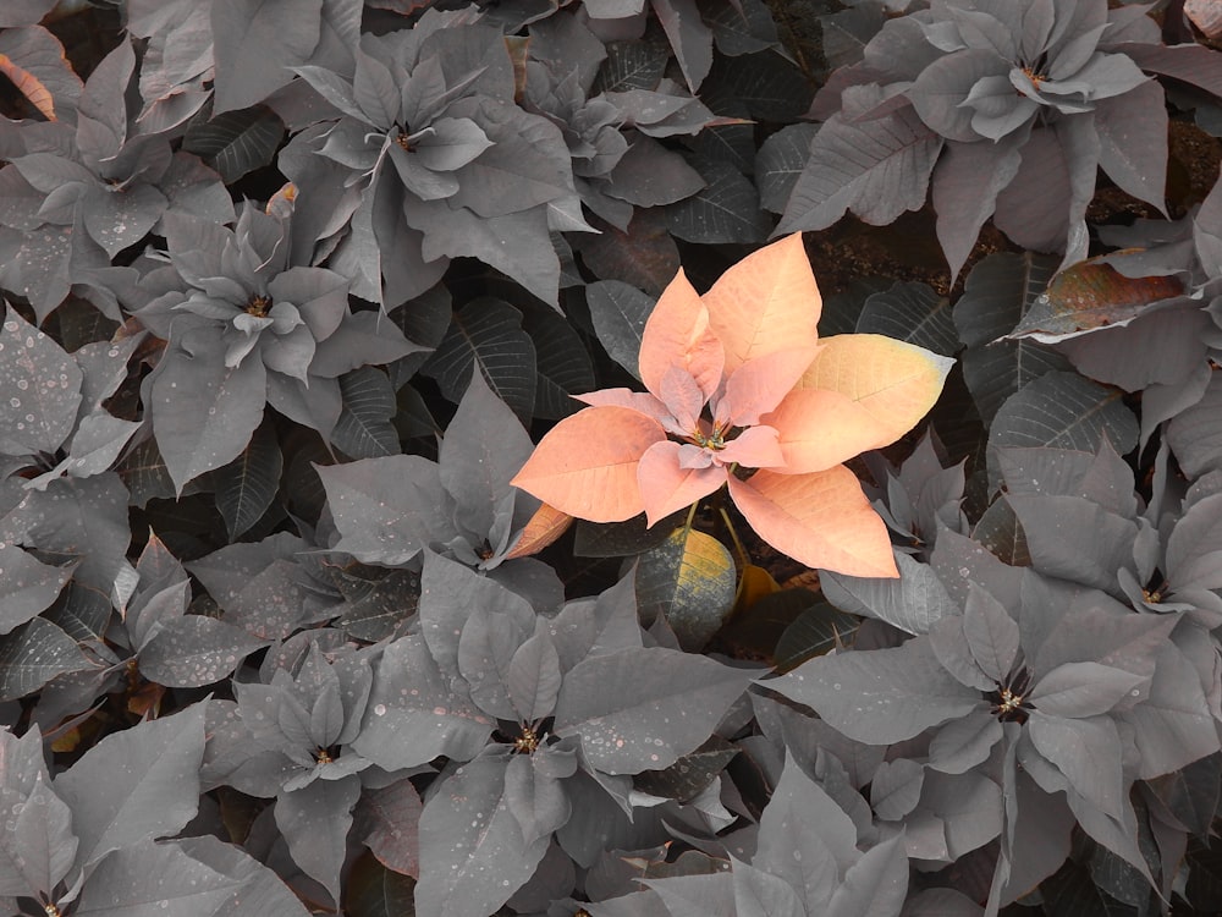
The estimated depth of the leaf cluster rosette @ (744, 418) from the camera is 752mm.
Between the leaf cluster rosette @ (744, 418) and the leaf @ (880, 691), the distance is 138mm.
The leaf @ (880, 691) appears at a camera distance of 743mm.
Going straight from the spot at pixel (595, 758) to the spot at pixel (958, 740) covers 164mm.
